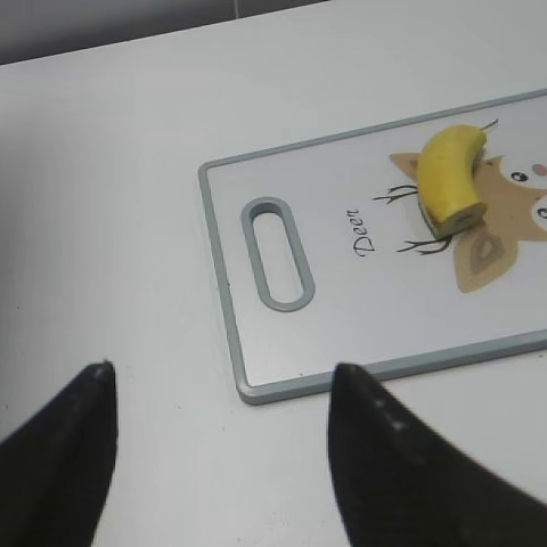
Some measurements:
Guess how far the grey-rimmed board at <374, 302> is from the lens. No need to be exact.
Roughly 369 mm from the viewpoint.
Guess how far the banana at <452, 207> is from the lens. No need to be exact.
Roughly 379 mm from the viewpoint.
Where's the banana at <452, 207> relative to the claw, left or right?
Easy: right.
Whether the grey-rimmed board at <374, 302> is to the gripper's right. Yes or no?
Yes
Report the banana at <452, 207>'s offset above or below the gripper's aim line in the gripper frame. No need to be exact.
Move the gripper 29 mm down.
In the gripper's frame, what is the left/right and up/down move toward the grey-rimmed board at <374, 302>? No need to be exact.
Shift 103 mm right and 85 mm down.
